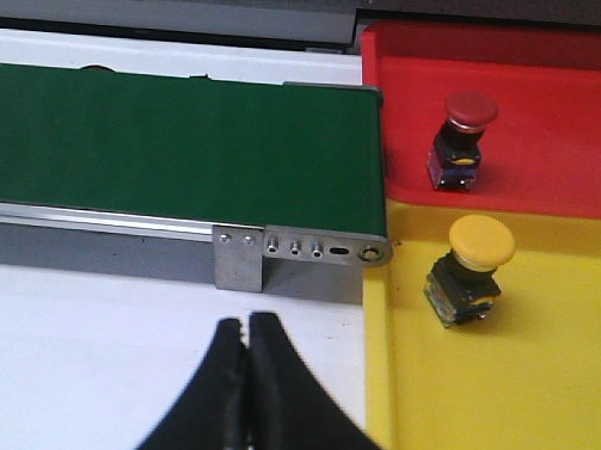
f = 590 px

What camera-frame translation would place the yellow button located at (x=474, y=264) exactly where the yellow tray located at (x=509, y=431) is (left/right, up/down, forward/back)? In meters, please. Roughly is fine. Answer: 0.02 to the right; 0.10 down; 0.00 forward
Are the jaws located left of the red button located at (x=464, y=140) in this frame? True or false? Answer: true
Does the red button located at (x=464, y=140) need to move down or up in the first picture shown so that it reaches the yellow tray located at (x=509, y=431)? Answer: down
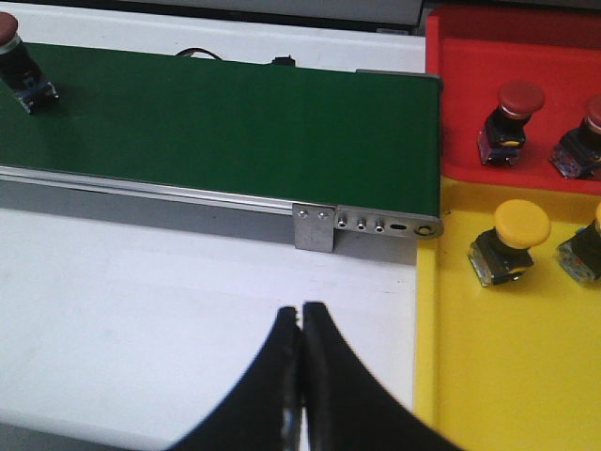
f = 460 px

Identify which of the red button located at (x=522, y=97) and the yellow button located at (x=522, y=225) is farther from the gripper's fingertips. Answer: red button
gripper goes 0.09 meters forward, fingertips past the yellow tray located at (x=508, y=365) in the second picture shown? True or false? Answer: false
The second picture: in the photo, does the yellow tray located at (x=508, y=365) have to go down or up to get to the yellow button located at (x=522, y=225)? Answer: up
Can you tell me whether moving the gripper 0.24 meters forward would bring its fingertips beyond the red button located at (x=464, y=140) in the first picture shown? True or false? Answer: false
